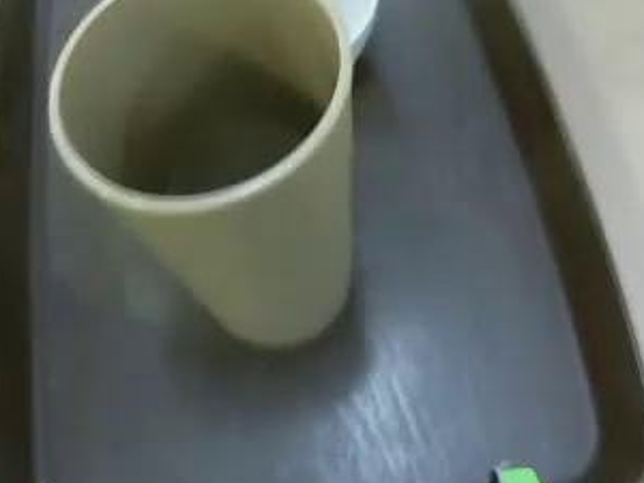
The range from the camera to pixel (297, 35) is 0.243 meters.
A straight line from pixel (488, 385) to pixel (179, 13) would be 0.200 meters long.
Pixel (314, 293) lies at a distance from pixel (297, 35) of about 0.099 meters.
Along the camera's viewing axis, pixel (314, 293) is 0.294 meters out.
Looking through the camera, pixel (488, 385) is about 0.331 meters away.
